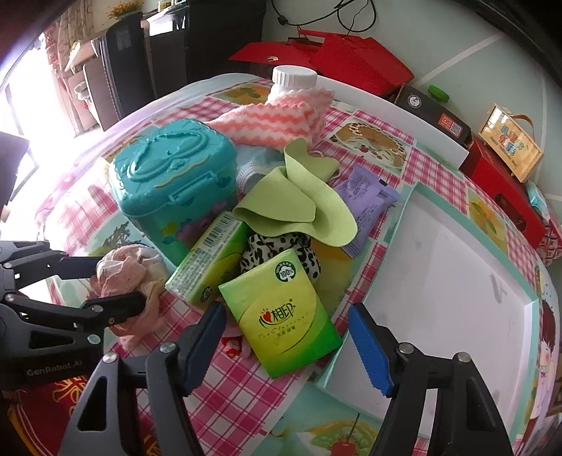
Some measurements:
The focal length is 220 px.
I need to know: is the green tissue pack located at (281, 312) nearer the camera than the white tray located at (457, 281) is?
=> Yes
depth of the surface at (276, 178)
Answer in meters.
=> Estimated at 0.156 meters.
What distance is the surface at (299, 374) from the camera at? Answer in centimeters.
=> 12.9 centimeters from the camera.
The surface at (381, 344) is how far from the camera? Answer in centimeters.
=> 7.4 centimeters.
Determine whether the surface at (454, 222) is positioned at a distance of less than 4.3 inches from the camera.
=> No
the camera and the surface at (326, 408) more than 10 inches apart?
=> No
